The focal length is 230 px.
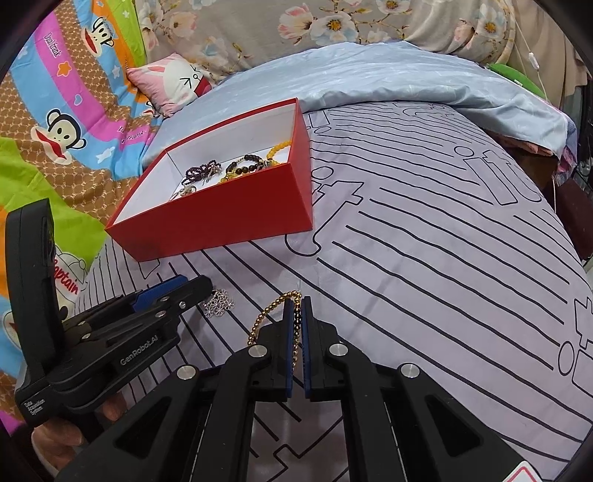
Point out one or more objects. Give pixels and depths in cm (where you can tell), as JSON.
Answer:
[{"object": "bedspread", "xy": [426, 259], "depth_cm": 14.6}, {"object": "gold bead chain", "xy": [276, 302]}]

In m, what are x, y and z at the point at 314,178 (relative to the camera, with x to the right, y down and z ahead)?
(0.018, -0.076, 0.237)

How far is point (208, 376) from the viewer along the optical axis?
0.220 ft

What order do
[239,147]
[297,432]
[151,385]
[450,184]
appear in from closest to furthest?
[297,432] < [151,385] < [450,184] < [239,147]

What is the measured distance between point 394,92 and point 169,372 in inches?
19.91

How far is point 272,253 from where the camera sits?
0.627 feet

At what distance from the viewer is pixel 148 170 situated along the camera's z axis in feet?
0.894

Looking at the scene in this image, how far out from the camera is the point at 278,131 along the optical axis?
293mm

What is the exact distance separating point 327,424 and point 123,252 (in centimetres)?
33.7

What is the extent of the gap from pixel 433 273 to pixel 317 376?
11.4cm

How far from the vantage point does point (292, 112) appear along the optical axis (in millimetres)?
271

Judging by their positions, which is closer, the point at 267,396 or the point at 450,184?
the point at 267,396

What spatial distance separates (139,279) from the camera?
22.3 centimetres

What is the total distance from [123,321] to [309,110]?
1.381 feet

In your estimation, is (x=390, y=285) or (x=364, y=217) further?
(x=364, y=217)

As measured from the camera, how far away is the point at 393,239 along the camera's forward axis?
0.164 m

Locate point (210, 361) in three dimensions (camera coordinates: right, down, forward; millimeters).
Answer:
(-64, 82, 146)

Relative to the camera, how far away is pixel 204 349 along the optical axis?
0.152 m
